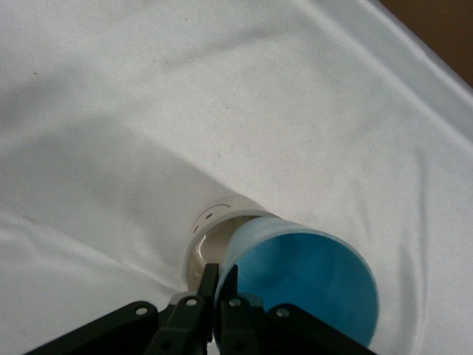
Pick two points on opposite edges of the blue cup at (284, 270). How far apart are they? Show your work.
True span ≈ 8.8 cm
Opposite edges: (226, 252), (377, 299)
Span in the image = sqrt((377 - 226)^2 + (299 - 252)^2) = 158 px
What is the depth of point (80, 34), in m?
0.249
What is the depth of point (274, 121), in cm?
28.1
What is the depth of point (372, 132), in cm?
29.5
